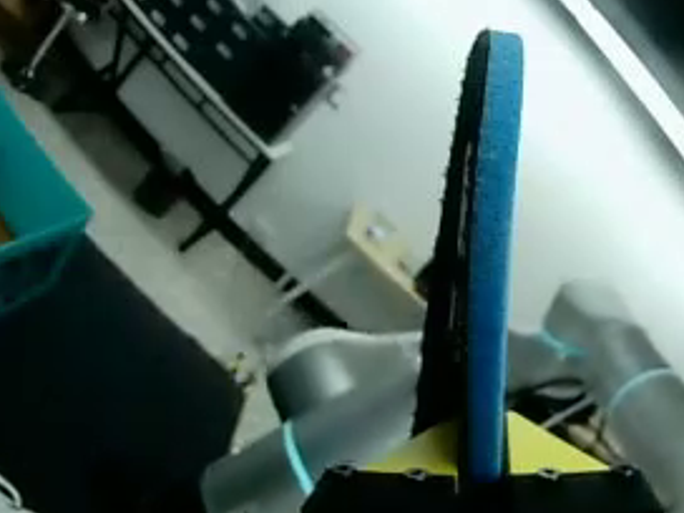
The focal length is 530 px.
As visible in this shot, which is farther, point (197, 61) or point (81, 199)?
point (197, 61)

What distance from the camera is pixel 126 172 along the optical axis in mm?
2952

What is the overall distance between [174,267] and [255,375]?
693 millimetres

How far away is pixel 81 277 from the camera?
843mm

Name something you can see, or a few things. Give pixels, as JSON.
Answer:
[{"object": "insole", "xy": [484, 328]}]

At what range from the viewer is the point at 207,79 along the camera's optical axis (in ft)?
8.71

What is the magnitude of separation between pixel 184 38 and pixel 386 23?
3.828ft

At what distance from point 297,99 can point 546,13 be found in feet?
5.26

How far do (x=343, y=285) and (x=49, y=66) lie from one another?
2410mm

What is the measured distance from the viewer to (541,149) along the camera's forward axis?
3019mm

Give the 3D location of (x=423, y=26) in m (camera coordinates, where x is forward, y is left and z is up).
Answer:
(2.884, -0.430, 1.343)

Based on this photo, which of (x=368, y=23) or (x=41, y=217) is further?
(x=368, y=23)

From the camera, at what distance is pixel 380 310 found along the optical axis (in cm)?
342.4

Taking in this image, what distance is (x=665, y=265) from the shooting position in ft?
10.35

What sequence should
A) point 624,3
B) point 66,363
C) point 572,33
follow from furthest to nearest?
point 572,33, point 624,3, point 66,363

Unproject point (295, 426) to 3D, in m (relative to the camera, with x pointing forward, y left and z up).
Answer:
(0.338, 0.035, -0.110)

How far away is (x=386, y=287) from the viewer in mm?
3379

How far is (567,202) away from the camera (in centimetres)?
309.0
